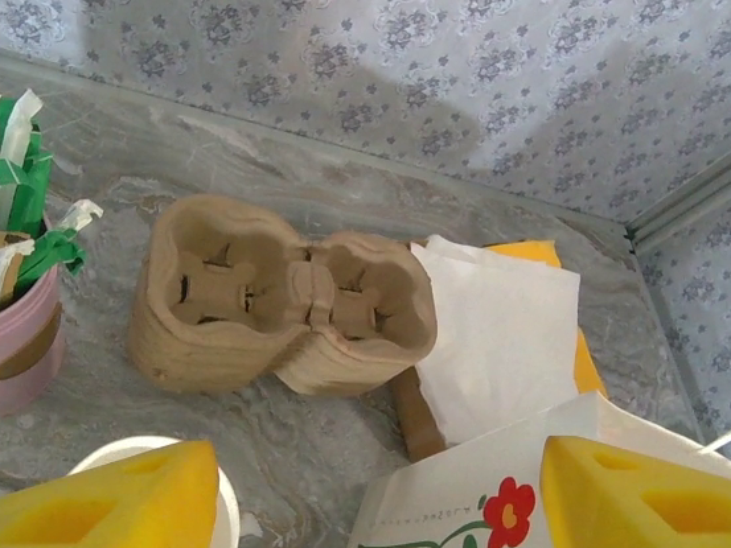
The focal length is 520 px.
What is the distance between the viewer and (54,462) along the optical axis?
0.367 metres

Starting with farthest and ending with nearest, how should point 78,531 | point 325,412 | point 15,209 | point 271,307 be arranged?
point 325,412
point 271,307
point 15,209
point 78,531

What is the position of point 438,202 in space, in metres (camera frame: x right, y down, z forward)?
(0.095, -0.093, 0.675)

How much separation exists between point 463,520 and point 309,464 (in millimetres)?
172

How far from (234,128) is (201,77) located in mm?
64

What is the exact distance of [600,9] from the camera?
1.739 feet

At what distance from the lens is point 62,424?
0.381 metres

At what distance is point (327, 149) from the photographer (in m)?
0.638

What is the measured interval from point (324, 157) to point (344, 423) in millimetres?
318

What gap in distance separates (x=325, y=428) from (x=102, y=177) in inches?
12.42

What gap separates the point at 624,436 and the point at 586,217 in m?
0.641

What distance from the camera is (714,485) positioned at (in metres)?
0.069

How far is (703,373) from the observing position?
75.9cm

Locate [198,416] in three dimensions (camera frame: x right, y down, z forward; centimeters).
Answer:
(-13.6, 11.7, 42.3)

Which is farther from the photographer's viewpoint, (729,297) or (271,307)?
(729,297)

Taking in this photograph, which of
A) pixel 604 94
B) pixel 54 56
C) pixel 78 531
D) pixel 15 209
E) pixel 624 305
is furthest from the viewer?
pixel 624 305

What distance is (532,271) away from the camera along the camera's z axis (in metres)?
0.576

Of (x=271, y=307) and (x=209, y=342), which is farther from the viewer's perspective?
(x=271, y=307)

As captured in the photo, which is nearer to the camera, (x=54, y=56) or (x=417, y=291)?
(x=417, y=291)

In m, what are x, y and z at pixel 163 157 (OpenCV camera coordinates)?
(-0.207, -0.119, 0.531)

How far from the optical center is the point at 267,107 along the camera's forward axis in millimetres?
613

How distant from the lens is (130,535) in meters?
0.063

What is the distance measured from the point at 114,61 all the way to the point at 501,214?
19.95 inches
